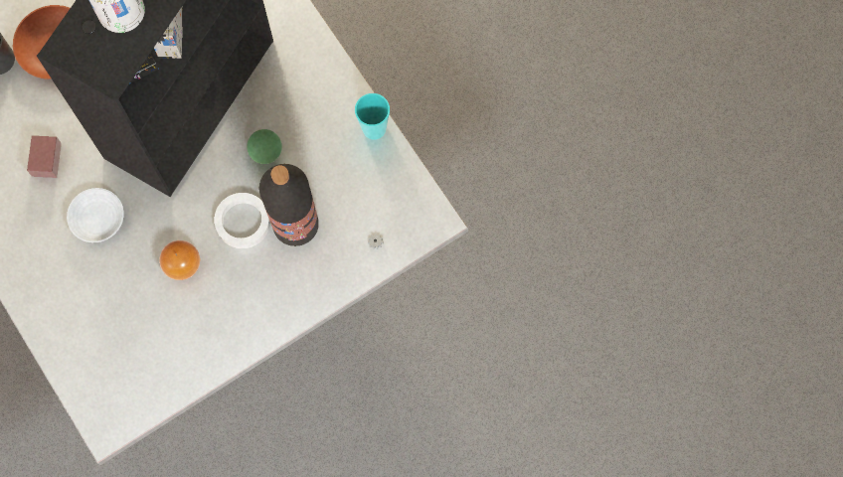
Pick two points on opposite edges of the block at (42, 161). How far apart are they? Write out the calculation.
Physical size ≈ 7.7 cm
Edge pixels: (41, 176), (46, 137)
Size in pixels = √((46 - 41)² + (176 - 137)²) = 39 px
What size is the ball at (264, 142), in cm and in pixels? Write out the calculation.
Physical size ≈ 6.4 cm
Edge pixels: (264, 129), (264, 163)
Size in pixels = 163 - 129 = 34 px
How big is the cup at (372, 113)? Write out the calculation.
Physical size ≈ 8.6 cm
Edge pixels: (372, 93), (372, 138)
Size in pixels = 138 - 93 = 45 px
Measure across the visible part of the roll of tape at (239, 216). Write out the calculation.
Physical size ≈ 10.7 cm
Edge pixels: (232, 195), (250, 247)
Size in pixels = √((250 - 232)² + (247 - 195)²) = 55 px
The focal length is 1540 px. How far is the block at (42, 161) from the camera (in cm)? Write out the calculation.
Depth = focal length · physical size / size in pixels = 1540 · 7.7 / 39 = 304.1 cm
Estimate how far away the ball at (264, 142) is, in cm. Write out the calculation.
Depth = focal length · physical size / size in pixels = 1540 · 6.4 / 34 = 289.9 cm
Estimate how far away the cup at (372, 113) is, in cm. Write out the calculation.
Depth = focal length · physical size / size in pixels = 1540 · 8.6 / 45 = 294.3 cm
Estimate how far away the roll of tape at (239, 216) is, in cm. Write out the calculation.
Depth = focal length · physical size / size in pixels = 1540 · 10.7 / 55 = 299.6 cm
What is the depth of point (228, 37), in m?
2.85
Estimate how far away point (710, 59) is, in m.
3.68
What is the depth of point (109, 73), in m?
2.46
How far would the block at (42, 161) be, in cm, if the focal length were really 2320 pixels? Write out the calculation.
Depth = focal length · physical size / size in pixels = 2320 · 7.7 / 39 = 458.1 cm
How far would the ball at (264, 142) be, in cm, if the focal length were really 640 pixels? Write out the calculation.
Depth = focal length · physical size / size in pixels = 640 · 6.4 / 34 = 120.5 cm
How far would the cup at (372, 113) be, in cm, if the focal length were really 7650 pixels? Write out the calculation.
Depth = focal length · physical size / size in pixels = 7650 · 8.6 / 45 = 1462.0 cm
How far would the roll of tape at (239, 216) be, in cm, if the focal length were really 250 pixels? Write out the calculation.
Depth = focal length · physical size / size in pixels = 250 · 10.7 / 55 = 48.6 cm
